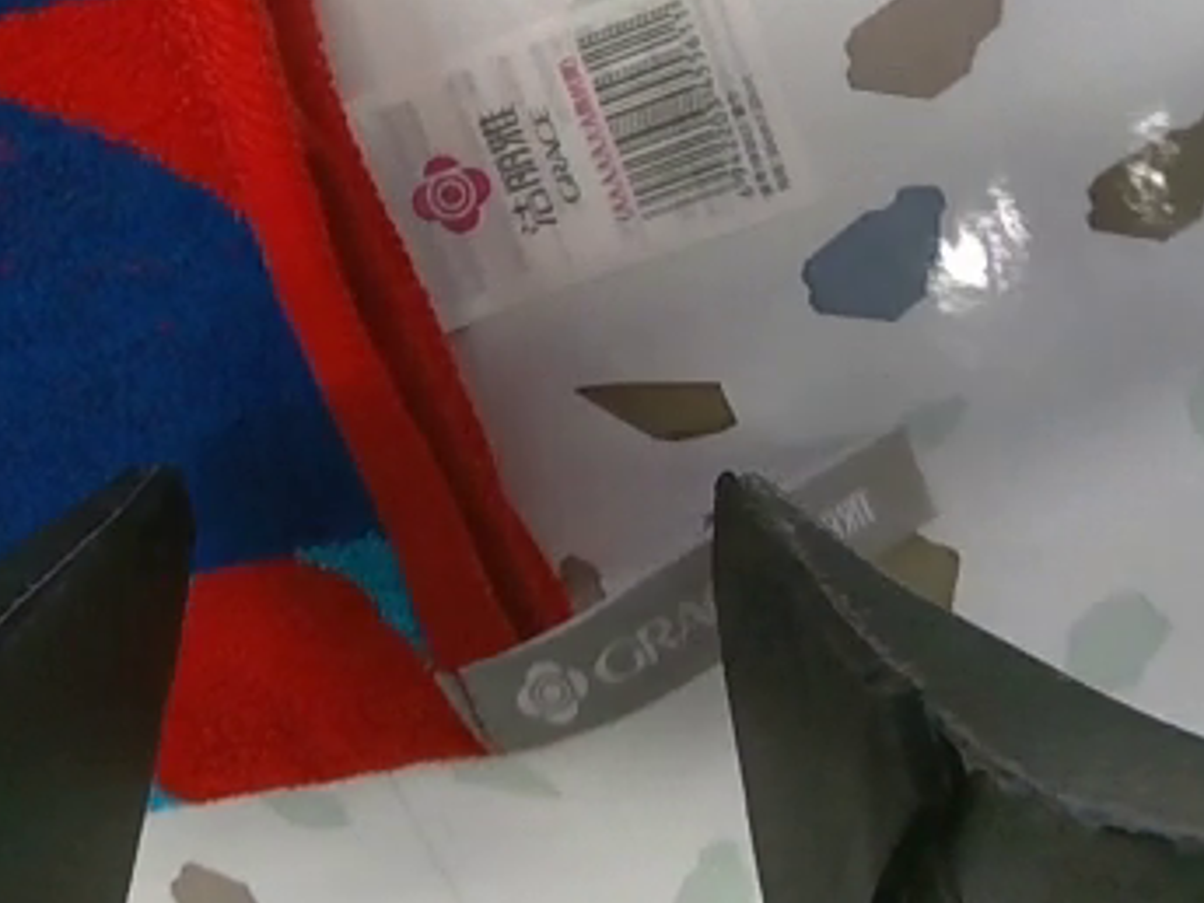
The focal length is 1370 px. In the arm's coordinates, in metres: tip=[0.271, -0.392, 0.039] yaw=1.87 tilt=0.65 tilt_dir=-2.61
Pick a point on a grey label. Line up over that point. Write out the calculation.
Grey label: pixel (631, 649)
Spot straight below the gripper: (444, 502)
Gap right in the picture ≈ 0.021 m
Gap up in the picture ≈ -0.014 m
Picture right, in the arm's axes = (cos(yaw), sin(yaw)) = (cos(1.87), sin(1.87)) = (-0.295, 0.956)
Picture up, in the arm's axes = (-sin(yaw), cos(yaw)) = (-0.956, -0.295)
Move = gap right × picture right + gap up × picture up = 0.021 × (-0.295, 0.956) + (-0.014) × (-0.956, -0.295) = (0.007, 0.024) m
Goal = tip + move = (0.271, -0.392) + (0.007, 0.024) = (0.278, -0.368) m
Length of the move = √(0.007² + 0.024²) = 0.025 m
Lined up to begin with (within 0.02 m)? 0.025 ≥ 0.02, so no
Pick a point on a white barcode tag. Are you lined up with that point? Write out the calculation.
White barcode tag: pixel (617, 134)
Spot straight below the gripper: (444, 502)
Gap right in the picture ≈ 0.016 m
Gap up in the picture ≈ 0.039 m
Picture right, in the arm's axes = (cos(yaw), sin(yaw)) = (cos(1.87), sin(1.87)) = (-0.295, 0.956)
Picture up, in the arm's axes = (-sin(yaw), cos(yaw)) = (-0.956, -0.295)
Move = gap right × picture right + gap up × picture up = 0.016 × (-0.295, 0.956) + 0.039 × (-0.956, -0.295) = (-0.042, 0.004) m
Goal = tip + move = (0.271, -0.392) + (-0.042, 0.004) = (0.229, -0.388) m
Length of the move = √((-0.042)² + 0.004²) = 0.042 m
Lined up (within 0.02 m)? 0.042 ≥ 0.02, so no
